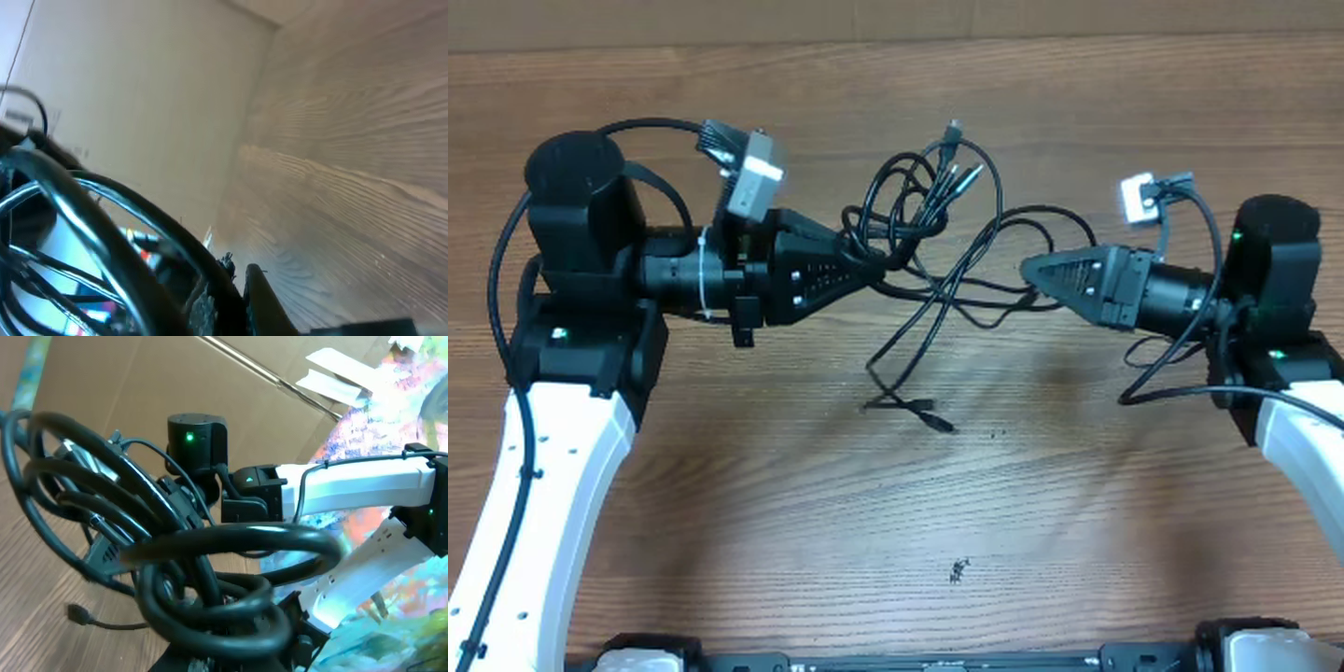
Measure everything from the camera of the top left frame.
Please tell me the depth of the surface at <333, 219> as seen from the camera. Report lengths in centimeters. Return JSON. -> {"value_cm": 41.7}
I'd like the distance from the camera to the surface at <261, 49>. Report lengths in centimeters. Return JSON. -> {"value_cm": 99.1}
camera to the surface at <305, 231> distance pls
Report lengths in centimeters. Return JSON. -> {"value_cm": 47.5}
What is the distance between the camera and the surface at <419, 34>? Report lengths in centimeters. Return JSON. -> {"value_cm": 35.9}
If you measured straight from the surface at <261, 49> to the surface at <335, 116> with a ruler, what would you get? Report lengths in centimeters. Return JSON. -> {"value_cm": 59.5}
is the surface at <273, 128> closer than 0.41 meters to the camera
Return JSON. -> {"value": false}
